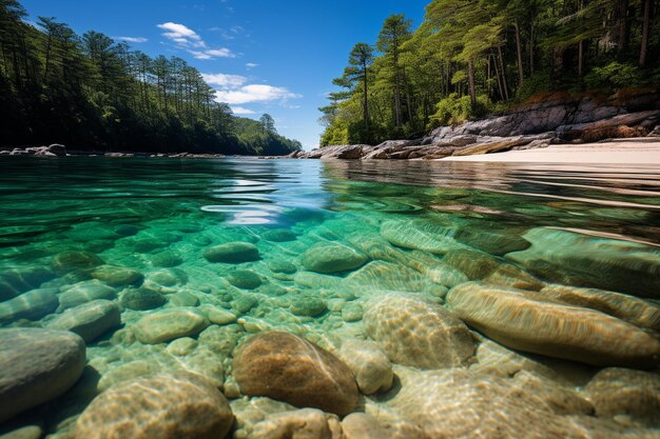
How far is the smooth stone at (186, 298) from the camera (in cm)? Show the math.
Edges: (169, 298), (199, 299)
Actual size: about 22.6 cm
Size in the image = sqrt((199 - 169)^2 + (299 - 298)^2) = 30 px
Focal length: about 300 px
Distance from the camera = focal length * actual size / size in the image = 300 * 22.6 / 30 = 226.0 cm
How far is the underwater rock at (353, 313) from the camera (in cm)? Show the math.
Edges: (340, 311), (363, 311)
Actual size: about 16.5 cm
Size in the image = 363 - 340 = 23 px
Distance from the camera = focal length * actual size / size in the image = 300 * 16.5 / 23 = 215.2 cm
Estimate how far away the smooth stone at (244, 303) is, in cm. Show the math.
Edges: (230, 303), (258, 303)
Actual size: about 20.8 cm
Size in the image = 258 - 230 = 28 px
Distance from the camera = focal length * actual size / size in the image = 300 * 20.8 / 28 = 222.9 cm
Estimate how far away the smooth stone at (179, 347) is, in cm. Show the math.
Edges: (168, 353), (196, 339)
Actual size: about 17.7 cm
Size in the image = sqrt((196 - 168)^2 + (353 - 339)^2) = 31 px
Distance from the camera = focal length * actual size / size in the image = 300 * 17.7 / 31 = 171.3 cm
